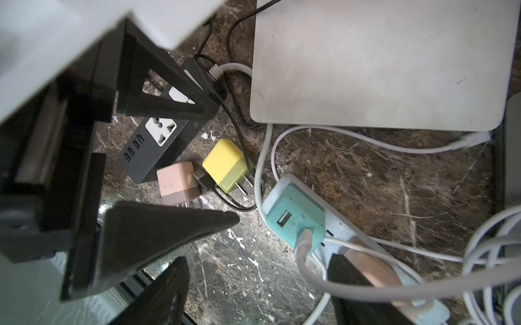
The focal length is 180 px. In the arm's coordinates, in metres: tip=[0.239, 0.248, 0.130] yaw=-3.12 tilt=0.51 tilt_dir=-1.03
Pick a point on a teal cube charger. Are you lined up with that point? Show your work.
Teal cube charger: pixel (295, 213)
Where the gripper would land: (275, 233)
Error right in the picture ≈ 0.014 m
Error up in the picture ≈ 0.016 m
Picture right, in the arm's axes = (cos(yaw), sin(yaw)) = (cos(-3.12), sin(-3.12)) = (-1.000, -0.022)
Picture up, in the arm's axes = (-sin(yaw), cos(yaw)) = (0.022, -1.000)
Move = error right * picture right + error up * picture up = 0.014 * (-1.000, -0.022) + 0.016 * (0.022, -1.000) = (-0.014, -0.016) m
Goal = tip + move = (0.239, 0.248) + (-0.014, -0.016) = (0.225, 0.232) m
Distance to move = sqrt((-0.014)^2 + (-0.016)^2) = 0.021 m
Lined up (within 0.02 m)? 0.021 >= 0.02, so no
